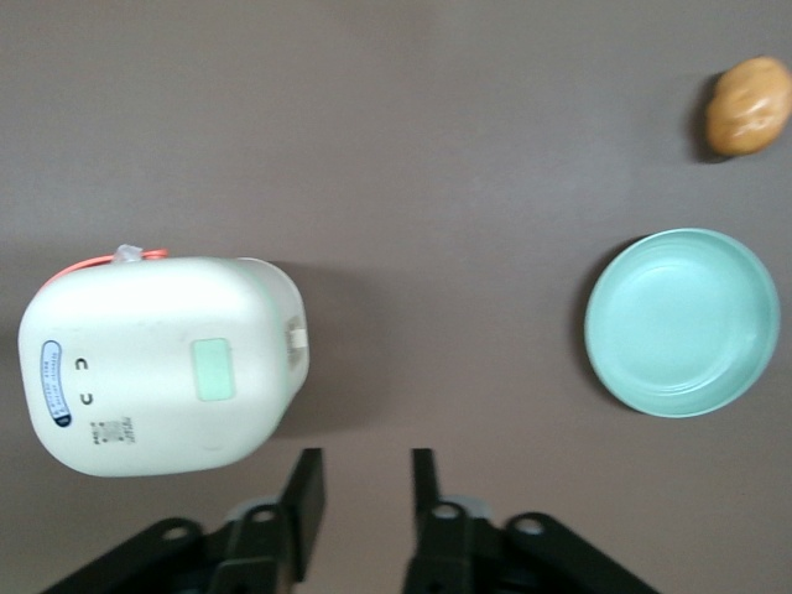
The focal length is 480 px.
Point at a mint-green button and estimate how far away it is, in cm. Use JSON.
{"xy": [210, 353], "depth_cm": 33.6}
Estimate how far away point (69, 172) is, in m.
0.500
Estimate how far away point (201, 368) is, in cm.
33.7
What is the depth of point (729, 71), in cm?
46.2
